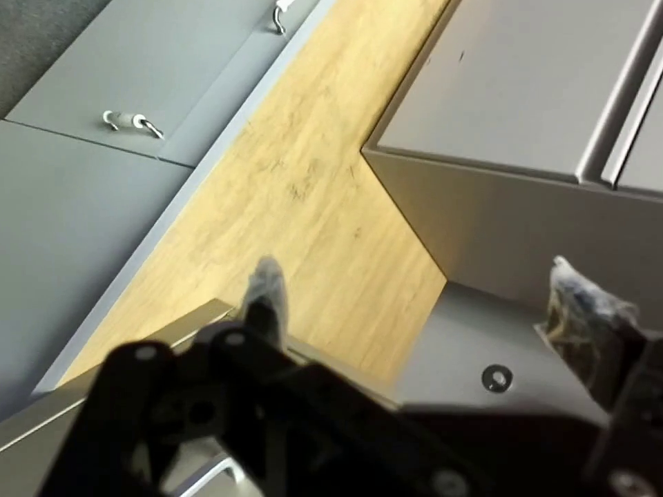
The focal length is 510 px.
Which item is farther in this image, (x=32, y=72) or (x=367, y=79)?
(x=32, y=72)

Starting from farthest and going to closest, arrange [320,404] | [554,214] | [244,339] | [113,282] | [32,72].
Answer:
1. [32,72]
2. [554,214]
3. [113,282]
4. [244,339]
5. [320,404]

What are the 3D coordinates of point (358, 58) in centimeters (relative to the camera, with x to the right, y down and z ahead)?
(3.8, -27.8, 73.9)

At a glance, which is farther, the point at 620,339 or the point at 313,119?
the point at 313,119

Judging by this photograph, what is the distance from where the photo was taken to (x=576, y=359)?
0.484ft

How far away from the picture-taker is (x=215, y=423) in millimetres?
114

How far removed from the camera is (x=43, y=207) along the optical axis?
749 mm

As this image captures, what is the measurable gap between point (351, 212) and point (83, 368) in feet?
1.46

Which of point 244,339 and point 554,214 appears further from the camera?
point 554,214

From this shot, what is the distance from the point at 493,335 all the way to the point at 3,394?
0.90 metres

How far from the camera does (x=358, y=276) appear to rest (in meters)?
0.85

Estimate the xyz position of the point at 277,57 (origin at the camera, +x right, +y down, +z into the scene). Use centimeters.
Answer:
(-7.0, -24.7, 65.0)

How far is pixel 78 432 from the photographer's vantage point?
83mm

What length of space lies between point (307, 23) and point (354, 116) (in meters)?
0.15

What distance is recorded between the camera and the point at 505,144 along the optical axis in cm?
69.1

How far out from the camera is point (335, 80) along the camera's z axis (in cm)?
71.4

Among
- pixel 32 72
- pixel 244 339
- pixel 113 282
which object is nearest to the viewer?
pixel 244 339

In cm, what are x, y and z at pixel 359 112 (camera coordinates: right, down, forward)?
(4.2, -20.6, 76.9)

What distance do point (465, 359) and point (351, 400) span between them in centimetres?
107.0

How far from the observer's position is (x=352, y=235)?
32.13 inches

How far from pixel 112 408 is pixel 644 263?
773 millimetres

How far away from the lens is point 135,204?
0.67 m

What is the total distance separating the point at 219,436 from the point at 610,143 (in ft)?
2.19
